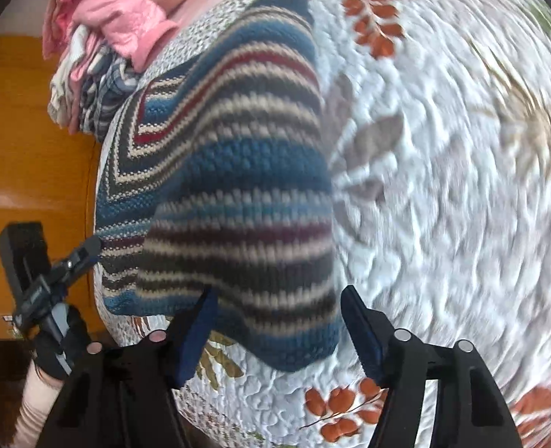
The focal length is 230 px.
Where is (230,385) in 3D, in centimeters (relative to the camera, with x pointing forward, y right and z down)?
(20.2, -4.9, 17.3)

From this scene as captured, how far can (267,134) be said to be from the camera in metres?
0.102

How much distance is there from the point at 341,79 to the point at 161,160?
0.543ft

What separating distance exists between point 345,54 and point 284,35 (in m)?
0.071

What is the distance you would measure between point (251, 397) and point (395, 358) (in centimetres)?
18.5

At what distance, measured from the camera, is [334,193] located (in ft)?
0.503

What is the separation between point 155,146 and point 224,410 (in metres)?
0.299

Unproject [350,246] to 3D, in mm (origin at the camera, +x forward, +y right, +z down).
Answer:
(144, 49, 14)

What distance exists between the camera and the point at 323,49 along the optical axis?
159 mm

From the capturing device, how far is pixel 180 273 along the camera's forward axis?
0.483 feet

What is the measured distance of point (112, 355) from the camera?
0.197 feet

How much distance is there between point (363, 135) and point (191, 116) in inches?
4.71

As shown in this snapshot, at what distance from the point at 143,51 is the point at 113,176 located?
425 millimetres

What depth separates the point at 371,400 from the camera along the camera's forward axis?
0.120 metres

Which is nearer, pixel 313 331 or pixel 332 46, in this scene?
pixel 313 331

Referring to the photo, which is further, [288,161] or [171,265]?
[171,265]

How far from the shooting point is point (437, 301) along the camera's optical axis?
0.106m

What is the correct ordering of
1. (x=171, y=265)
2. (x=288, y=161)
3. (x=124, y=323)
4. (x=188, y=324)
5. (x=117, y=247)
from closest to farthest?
(x=188, y=324), (x=288, y=161), (x=171, y=265), (x=117, y=247), (x=124, y=323)

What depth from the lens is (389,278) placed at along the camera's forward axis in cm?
12.7

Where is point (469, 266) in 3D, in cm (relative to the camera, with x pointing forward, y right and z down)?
(9.6, 11.1, 2.4)

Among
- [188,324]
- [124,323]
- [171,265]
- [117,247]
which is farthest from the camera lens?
[124,323]

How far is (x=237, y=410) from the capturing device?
19.2 centimetres
